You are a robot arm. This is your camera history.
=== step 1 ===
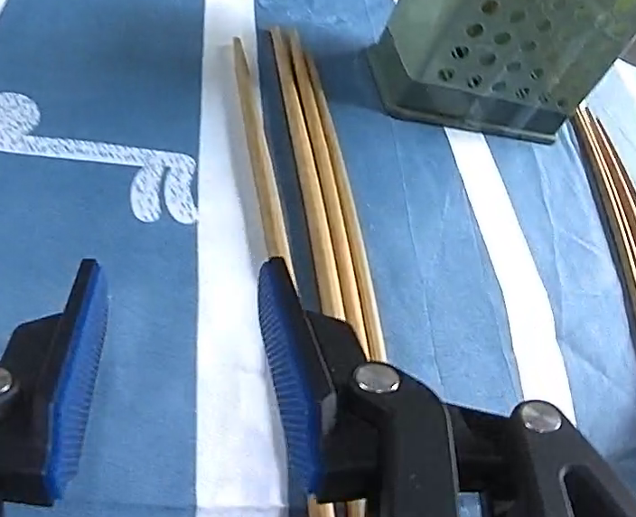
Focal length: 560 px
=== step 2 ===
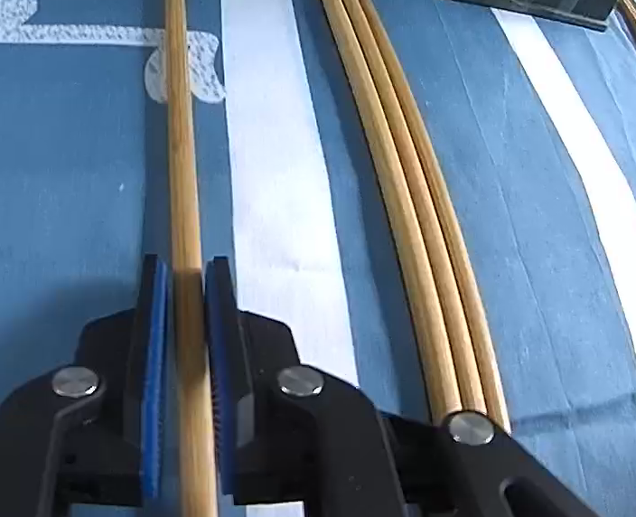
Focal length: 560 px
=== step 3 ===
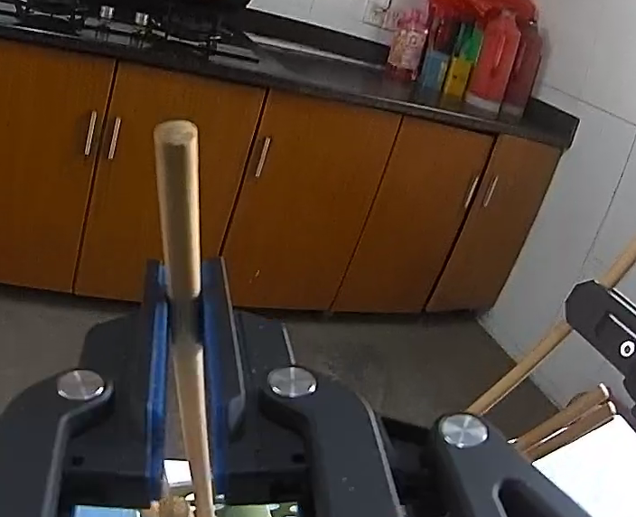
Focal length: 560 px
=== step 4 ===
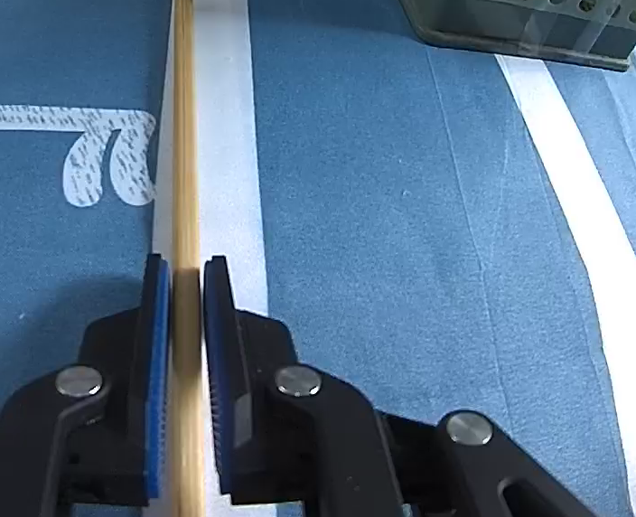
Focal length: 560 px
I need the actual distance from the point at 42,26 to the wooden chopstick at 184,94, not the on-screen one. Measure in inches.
around 2.4 in

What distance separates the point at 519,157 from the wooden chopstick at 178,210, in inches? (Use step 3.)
around 75.1 in

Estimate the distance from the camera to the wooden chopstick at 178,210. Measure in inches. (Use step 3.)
around 3.8 in

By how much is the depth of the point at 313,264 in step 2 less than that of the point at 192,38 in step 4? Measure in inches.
1.0 in

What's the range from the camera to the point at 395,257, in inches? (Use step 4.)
around 6.1 in

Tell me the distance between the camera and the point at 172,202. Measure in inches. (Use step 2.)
around 5.6 in

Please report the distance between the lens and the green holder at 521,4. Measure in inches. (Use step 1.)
around 9.1 in

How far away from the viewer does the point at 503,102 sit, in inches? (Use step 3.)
around 77.6 in

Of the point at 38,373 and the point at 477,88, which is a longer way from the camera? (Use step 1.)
the point at 477,88

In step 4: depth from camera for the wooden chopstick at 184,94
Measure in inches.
around 6.3 in

